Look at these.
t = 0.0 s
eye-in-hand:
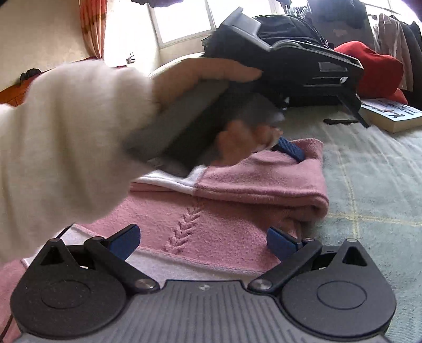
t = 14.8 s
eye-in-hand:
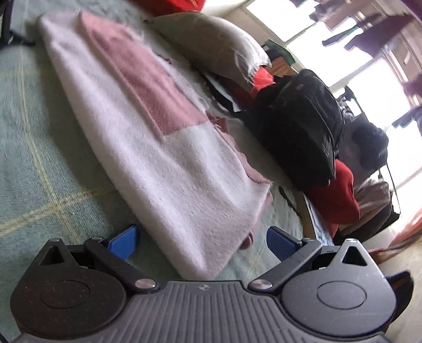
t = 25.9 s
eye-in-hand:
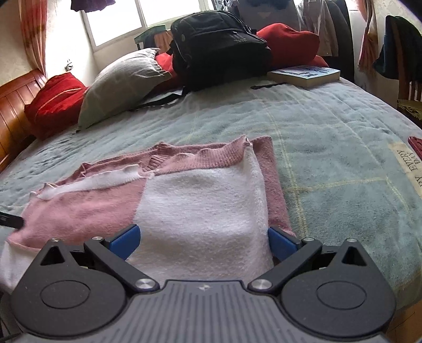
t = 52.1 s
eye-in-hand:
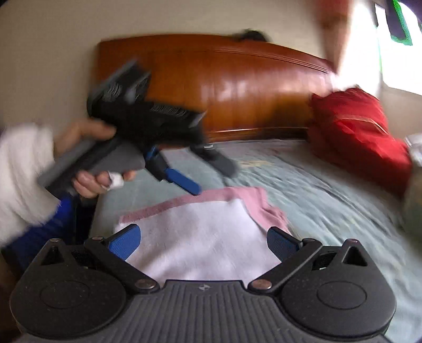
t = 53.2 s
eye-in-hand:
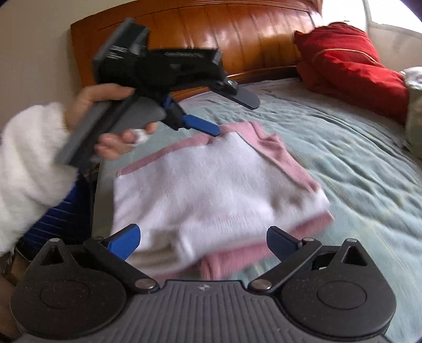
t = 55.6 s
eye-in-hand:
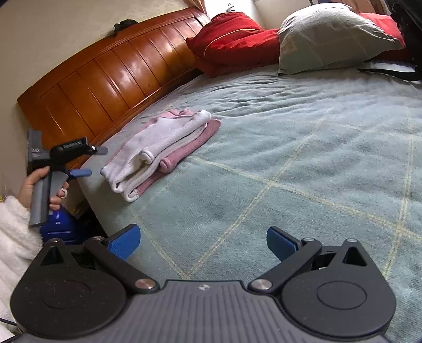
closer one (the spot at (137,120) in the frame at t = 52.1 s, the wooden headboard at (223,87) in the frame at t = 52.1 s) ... the spot at (137,120) in the frame at t = 52.1 s
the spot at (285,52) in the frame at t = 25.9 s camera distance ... 72.2 centimeters
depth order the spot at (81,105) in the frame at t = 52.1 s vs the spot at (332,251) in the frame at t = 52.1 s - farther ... the spot at (81,105) in the frame at t = 52.1 s
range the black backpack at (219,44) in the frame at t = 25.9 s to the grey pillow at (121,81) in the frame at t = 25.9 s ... 40.7 centimeters
